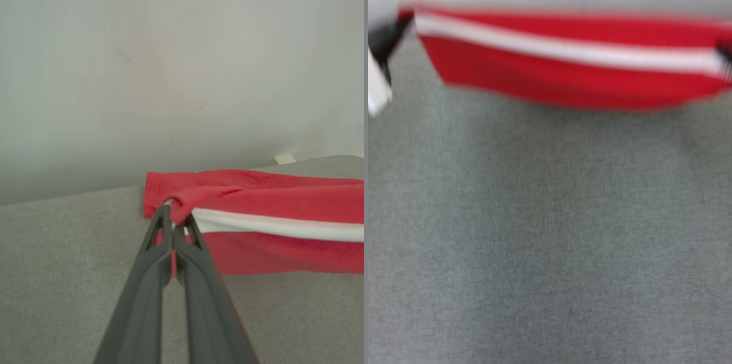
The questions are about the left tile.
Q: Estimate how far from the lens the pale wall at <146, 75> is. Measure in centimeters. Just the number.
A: 32.4
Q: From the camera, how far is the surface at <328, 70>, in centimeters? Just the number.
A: 44.5
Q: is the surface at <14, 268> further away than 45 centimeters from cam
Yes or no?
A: no
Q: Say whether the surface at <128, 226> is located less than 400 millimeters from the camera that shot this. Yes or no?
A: yes
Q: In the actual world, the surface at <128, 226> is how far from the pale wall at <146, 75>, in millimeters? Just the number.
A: 197
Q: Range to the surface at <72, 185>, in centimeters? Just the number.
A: 45.8
